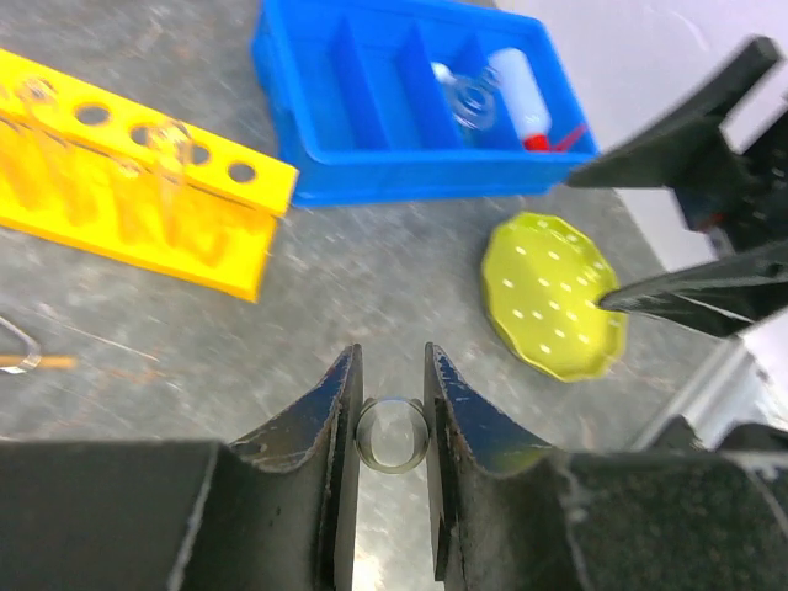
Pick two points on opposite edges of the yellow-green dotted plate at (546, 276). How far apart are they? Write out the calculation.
Physical size ≈ 19.1 cm
Edges: (535, 214), (570, 381)
Size in pixels = sqrt((570 - 535)^2 + (381 - 214)^2) = 171 px
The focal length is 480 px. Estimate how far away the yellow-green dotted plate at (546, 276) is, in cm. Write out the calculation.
Distance = focal length * physical size / size in pixels = 480 * 19.1 / 171 = 53.6 cm
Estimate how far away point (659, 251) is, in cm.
67.4
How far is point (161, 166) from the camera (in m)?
0.311
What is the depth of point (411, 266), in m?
0.483
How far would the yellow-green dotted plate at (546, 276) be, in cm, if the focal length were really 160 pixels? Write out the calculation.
Distance = focal length * physical size / size in pixels = 160 * 19.1 / 171 = 17.9 cm
